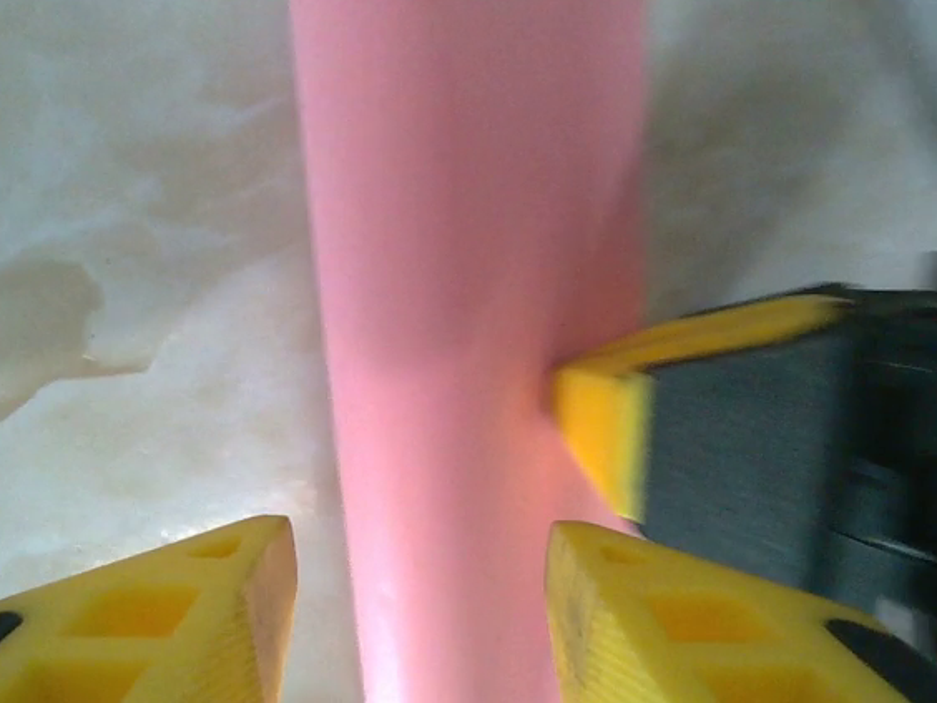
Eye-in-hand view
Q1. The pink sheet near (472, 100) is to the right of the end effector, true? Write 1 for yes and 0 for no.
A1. 1

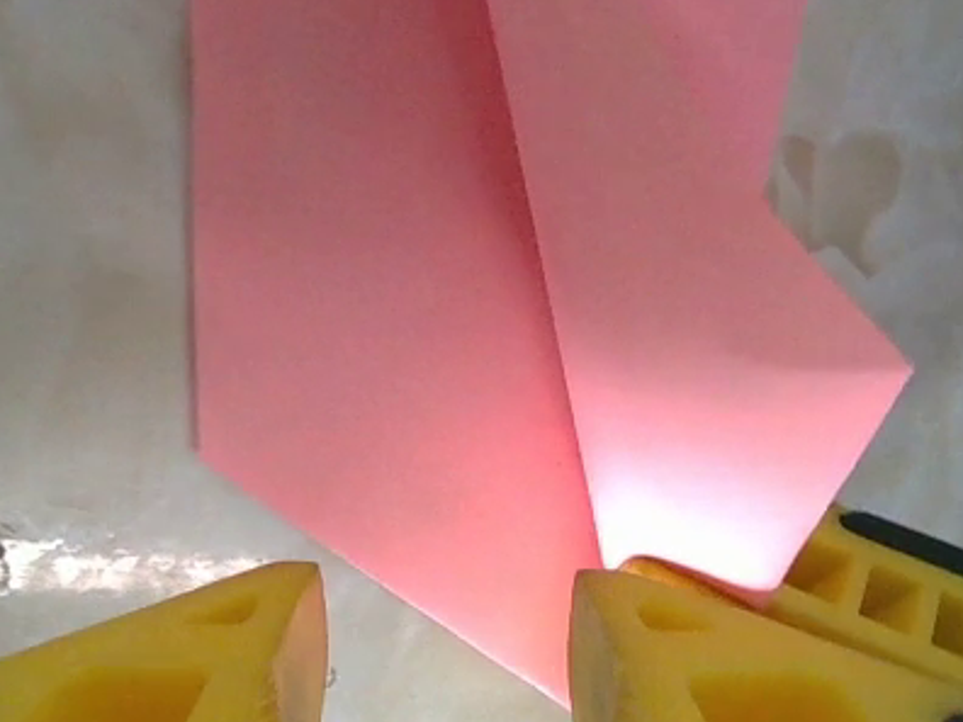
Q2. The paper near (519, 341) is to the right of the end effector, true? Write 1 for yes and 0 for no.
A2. 1

